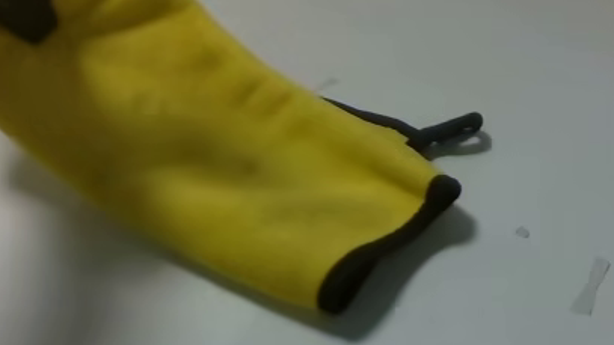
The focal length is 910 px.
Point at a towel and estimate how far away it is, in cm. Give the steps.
Location: (199, 149)
Opposite edges: (106, 209), (209, 15)
Span in pixels = √((209 − 106)² + (209 − 15)²) = 220 px
Physical span ≈ 12.2 cm
Depth = focal length × physical span ÷ span in pixels = 910 × 12.2 ÷ 220 = 50.5 cm
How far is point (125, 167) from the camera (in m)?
0.496
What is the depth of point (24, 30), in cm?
45.3
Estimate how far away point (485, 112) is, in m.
0.576
